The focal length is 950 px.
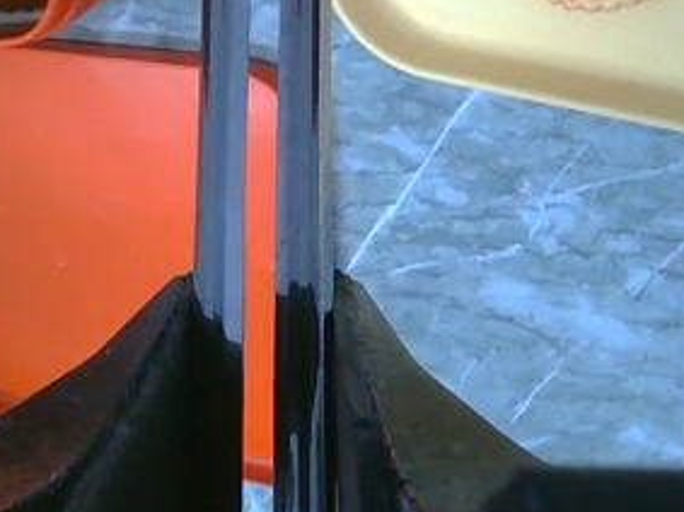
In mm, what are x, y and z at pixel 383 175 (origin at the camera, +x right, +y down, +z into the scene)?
(12, -25, 296)

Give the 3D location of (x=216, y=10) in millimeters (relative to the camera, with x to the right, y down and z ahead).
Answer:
(-17, -34, 128)

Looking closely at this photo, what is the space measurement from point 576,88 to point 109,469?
0.20 m

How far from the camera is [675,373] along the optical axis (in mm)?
307

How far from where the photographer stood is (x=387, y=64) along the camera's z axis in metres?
0.27

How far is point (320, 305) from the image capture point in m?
0.12

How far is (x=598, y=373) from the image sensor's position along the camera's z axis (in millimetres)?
316

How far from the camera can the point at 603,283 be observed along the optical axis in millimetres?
295

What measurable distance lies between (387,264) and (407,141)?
0.05m

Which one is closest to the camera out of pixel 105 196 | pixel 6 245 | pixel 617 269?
pixel 617 269

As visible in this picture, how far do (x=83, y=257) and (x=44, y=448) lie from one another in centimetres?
28.6

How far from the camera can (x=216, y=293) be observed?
126mm

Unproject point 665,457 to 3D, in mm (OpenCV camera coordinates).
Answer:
(108, 67, 329)

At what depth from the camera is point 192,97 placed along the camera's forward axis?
297 mm

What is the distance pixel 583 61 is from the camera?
0.25 metres

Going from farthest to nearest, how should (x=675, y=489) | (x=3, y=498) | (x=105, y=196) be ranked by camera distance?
(x=105, y=196)
(x=3, y=498)
(x=675, y=489)

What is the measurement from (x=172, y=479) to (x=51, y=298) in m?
0.28

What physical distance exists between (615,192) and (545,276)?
1.51 inches

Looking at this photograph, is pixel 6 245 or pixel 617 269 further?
pixel 6 245

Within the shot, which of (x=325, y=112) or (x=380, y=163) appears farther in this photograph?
(x=380, y=163)

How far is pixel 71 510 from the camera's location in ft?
0.23
